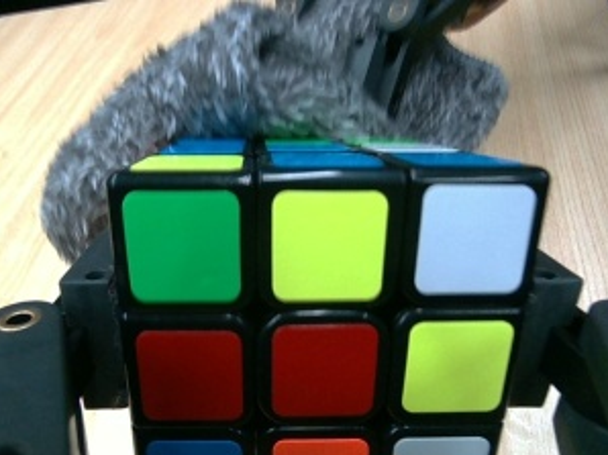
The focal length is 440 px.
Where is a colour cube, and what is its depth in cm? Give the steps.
Location: (323, 260)
Opposite edges: (121, 314), (521, 314)
Apparent span = 521 − 121 = 400 px
True span ≈ 5.8 cm
Depth = focal length × true span ÷ apparent span = 440 × 5.8 ÷ 400 = 6.4 cm
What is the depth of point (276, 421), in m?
0.070
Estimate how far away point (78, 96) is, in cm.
36.8
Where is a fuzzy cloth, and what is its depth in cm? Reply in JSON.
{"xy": [247, 80], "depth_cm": 8.4}
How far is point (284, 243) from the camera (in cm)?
6.0
